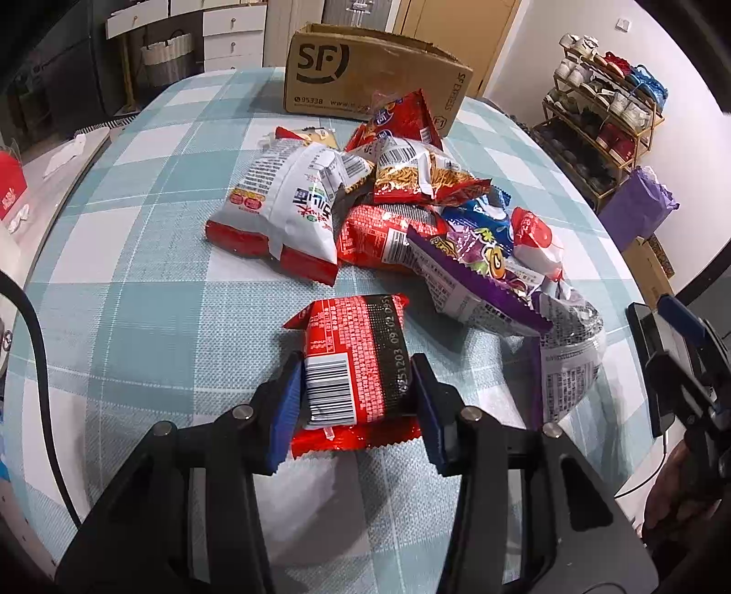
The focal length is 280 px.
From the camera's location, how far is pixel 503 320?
0.14 metres

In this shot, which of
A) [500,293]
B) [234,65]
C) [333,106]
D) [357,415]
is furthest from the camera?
[234,65]

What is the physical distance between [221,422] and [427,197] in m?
0.19

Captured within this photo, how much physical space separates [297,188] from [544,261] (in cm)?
22.6

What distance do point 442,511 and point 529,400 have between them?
101 mm

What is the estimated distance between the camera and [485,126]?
479 mm

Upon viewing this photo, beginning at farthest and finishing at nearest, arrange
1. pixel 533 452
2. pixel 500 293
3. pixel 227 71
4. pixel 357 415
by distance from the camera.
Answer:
pixel 227 71, pixel 500 293, pixel 357 415, pixel 533 452

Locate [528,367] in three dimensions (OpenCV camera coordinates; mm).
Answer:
(129, 61, 179)

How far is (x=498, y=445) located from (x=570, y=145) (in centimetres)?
245.4

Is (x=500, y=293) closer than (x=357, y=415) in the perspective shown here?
No

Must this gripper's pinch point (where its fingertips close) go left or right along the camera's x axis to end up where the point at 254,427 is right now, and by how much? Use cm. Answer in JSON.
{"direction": "left", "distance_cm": 3.0}

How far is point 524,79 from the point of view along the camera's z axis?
2132 mm

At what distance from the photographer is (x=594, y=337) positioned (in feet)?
0.45

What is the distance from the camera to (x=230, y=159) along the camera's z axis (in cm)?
25.2

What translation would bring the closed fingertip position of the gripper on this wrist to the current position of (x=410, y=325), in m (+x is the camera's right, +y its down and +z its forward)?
(0.034, -0.010, 0.050)

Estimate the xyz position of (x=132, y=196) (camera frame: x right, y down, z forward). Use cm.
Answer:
(-22.4, -8.9, 20.1)

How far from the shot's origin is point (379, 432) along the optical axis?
0.350 ft

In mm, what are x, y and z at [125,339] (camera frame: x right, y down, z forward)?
(-153, 34, 136)

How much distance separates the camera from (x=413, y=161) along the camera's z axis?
189 millimetres

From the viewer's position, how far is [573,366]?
14.0 centimetres

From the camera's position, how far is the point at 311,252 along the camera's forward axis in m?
0.17

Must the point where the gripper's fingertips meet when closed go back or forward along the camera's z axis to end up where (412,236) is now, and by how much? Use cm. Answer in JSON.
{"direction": "forward", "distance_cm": 3.3}

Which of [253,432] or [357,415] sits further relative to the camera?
[357,415]

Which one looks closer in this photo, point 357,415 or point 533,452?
point 533,452

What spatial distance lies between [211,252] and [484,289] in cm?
18.2

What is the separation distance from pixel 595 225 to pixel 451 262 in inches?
18.93

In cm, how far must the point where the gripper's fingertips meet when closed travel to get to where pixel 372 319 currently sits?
2.1
